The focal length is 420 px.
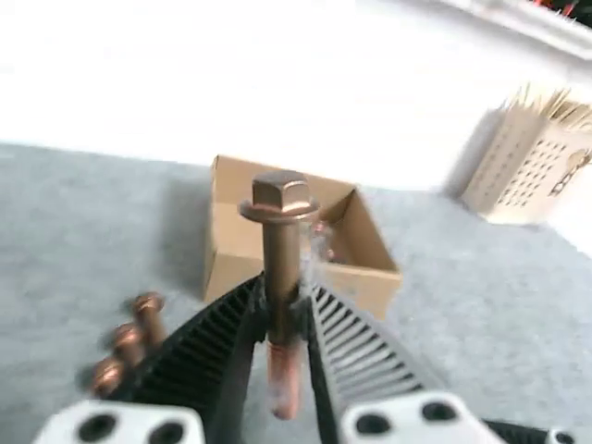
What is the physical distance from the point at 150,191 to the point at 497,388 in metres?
0.351

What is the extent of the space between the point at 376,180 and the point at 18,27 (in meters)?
0.418

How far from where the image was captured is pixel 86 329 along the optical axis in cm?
25.9

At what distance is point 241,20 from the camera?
0.403 metres

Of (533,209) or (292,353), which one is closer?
(292,353)

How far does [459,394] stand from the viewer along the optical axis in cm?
31.2

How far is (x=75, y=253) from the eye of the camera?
12.21 inches

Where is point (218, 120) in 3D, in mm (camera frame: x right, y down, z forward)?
(-85, -110, 456)

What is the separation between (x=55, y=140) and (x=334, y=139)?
0.988 ft

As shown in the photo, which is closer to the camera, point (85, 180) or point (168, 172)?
point (85, 180)

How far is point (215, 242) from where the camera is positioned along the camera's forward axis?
0.965ft

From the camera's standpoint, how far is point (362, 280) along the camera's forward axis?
317 mm

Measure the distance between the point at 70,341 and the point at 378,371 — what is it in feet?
0.742

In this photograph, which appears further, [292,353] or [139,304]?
[139,304]

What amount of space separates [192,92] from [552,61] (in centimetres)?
44.2

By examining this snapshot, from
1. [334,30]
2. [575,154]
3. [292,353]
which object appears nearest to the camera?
[292,353]

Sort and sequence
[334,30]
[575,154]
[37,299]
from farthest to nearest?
[575,154]
[334,30]
[37,299]

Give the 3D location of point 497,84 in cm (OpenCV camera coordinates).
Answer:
(24.9, -17.0, 52.1)

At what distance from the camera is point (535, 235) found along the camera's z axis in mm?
622

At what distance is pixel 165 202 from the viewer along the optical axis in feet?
1.323

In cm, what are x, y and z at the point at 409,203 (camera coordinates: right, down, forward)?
(15.8, -2.4, 58.3)

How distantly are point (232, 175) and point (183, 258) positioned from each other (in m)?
0.107

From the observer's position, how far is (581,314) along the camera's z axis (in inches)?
18.35
